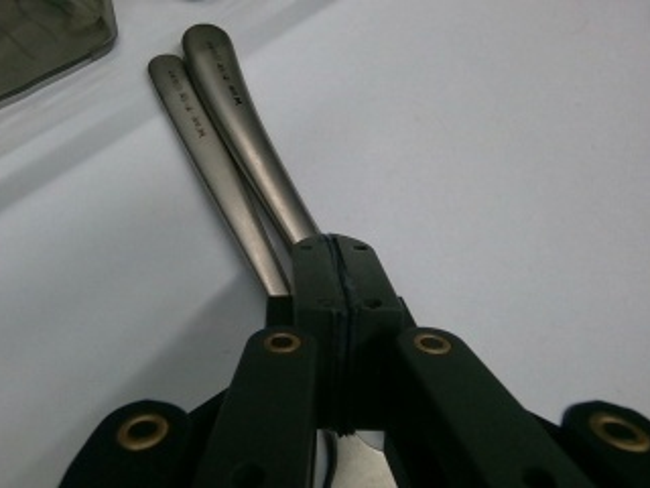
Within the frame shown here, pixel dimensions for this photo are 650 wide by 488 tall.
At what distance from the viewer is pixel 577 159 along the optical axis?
0.164m

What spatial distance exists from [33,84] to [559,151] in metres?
0.177

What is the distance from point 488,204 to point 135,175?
11.0 cm

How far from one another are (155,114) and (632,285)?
157 mm

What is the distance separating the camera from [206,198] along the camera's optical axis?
4.92 inches

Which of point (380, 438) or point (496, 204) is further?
point (496, 204)

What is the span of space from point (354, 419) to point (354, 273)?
2.7cm

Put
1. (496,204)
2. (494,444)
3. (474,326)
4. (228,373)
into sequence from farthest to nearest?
(496,204) → (474,326) → (228,373) → (494,444)

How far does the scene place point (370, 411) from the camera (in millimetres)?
80

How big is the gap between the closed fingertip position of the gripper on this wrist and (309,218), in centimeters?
2.0

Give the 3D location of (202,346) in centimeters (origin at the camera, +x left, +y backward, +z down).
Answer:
(3.0, -10.6, 2.5)

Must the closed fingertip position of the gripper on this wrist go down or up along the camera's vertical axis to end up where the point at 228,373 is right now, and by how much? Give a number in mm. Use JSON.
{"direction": "down", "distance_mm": 25}

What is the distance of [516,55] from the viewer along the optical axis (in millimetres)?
184

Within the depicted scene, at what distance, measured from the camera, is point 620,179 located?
0.163 meters

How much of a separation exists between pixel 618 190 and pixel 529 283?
0.189ft

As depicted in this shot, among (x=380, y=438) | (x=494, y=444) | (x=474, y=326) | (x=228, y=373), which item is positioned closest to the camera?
(x=494, y=444)

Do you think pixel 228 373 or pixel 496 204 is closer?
pixel 228 373

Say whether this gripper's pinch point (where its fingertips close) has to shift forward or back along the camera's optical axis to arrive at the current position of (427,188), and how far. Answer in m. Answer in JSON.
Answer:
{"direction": "forward", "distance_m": 0.030}

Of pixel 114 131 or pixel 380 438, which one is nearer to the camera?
pixel 380 438

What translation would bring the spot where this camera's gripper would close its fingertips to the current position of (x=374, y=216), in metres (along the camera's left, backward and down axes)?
(-0.013, -0.021, -0.015)

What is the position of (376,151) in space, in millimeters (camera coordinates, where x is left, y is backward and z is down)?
(-17, -146, -30)

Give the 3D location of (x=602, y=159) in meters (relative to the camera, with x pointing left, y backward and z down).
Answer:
(-0.099, -0.166, -0.030)

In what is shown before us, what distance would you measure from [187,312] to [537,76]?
0.162 metres

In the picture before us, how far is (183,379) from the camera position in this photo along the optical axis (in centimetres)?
10.2

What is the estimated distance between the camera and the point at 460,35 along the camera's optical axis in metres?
0.183

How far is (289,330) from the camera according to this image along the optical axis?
0.241ft

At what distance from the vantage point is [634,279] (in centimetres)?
14.4
